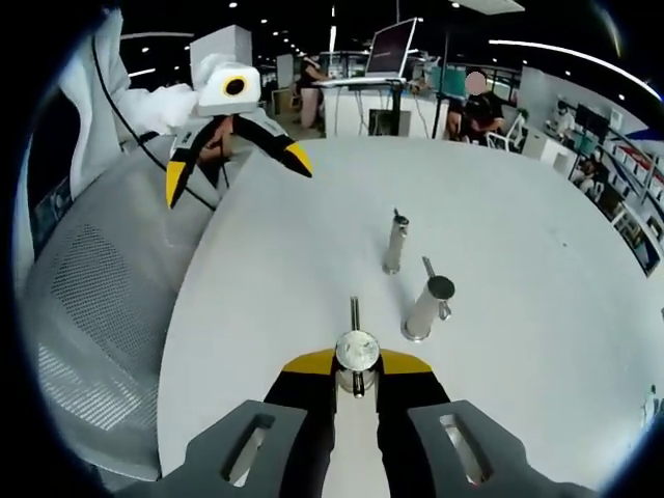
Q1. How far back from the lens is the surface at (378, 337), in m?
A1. 0.171

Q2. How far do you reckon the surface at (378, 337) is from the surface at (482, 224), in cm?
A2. 23.4

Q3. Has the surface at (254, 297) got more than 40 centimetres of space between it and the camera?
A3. no

